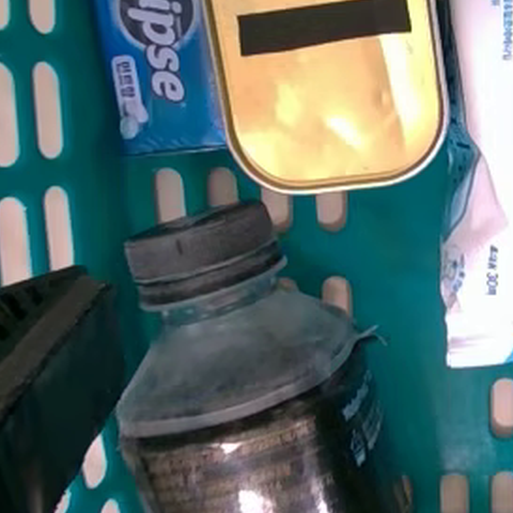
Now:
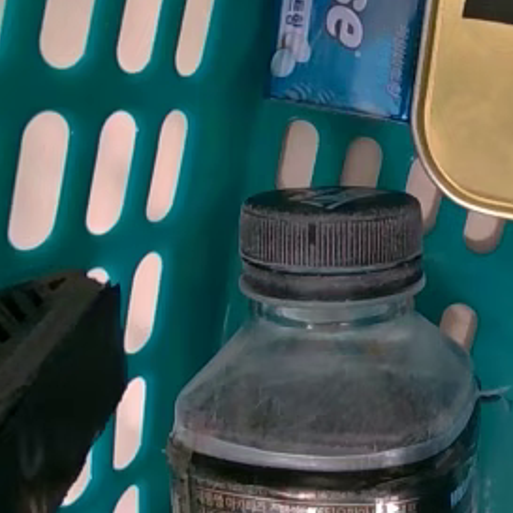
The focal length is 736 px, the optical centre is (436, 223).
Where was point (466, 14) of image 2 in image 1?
[244, 53]
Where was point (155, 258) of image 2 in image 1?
hidden
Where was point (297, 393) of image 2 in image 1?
[204, 369]
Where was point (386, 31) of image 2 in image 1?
[200, 81]
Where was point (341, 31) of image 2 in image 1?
[165, 90]
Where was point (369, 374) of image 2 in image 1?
[255, 340]
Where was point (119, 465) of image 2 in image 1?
[92, 484]
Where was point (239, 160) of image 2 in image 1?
[120, 213]
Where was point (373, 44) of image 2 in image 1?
[194, 93]
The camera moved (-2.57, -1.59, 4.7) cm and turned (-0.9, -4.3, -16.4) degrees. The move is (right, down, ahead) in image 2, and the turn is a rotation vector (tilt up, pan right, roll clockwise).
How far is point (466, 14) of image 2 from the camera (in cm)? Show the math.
Match in image 1: (244, 53)
Lens distortion: small
Corrected for the turn = (244, 53) rotated by (0.9, 4.3, 16.4) degrees = (357, 4)
Disparity in x = 357 - 466 = -109 px
Pixels from centre = 357 - 436 = -79 px
Depth = (focal length × move right - pixels from centre × move ahead) / disparity = (736 × (-2.57) - (-79) × 4.7) / (-109) = (-1891.52 - (-371.3)) / (-109) = -1520.22 / (-109) = 13.9 cm
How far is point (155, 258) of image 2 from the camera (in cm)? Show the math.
Match in image 1: hidden, so can't triangulate
Estimated depth ≈ 17.2 cm
